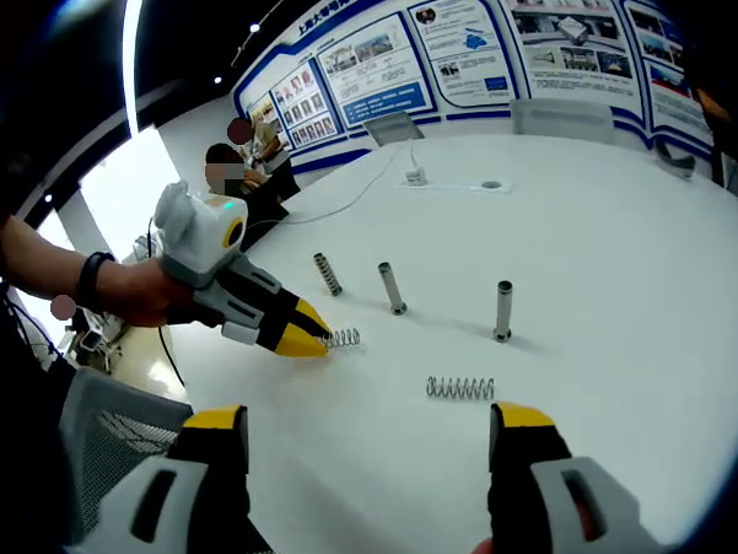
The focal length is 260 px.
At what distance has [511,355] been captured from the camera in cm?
18.3

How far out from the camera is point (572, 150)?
1.696 feet

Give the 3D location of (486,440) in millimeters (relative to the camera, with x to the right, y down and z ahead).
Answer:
(81, 111, 138)

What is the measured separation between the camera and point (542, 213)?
32.3cm

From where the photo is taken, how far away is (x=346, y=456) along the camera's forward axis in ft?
0.53

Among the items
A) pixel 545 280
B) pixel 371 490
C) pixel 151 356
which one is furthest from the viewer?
pixel 151 356

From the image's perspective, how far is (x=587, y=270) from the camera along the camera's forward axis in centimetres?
21.2

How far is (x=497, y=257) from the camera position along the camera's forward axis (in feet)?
0.92

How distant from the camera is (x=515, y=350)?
18.5cm

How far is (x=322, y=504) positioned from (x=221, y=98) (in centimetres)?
544.0

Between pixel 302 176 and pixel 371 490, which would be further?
pixel 302 176

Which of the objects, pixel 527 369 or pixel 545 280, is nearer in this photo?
pixel 527 369

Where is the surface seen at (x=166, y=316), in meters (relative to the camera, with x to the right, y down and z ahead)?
(-0.189, 0.034, 0.185)

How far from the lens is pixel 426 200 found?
0.47m

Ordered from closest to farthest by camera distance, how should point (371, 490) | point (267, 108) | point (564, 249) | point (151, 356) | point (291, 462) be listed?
point (371, 490) < point (291, 462) < point (564, 249) < point (151, 356) < point (267, 108)

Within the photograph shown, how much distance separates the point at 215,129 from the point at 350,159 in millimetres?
2793

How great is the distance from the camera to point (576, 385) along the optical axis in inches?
5.39

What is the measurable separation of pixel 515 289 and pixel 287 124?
12.775 ft

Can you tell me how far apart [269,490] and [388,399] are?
13.1 centimetres

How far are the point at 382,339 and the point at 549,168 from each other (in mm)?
540

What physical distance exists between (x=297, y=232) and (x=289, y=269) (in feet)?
0.52

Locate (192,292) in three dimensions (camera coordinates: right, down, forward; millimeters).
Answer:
(-146, 12, 177)

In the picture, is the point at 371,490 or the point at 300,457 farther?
the point at 300,457
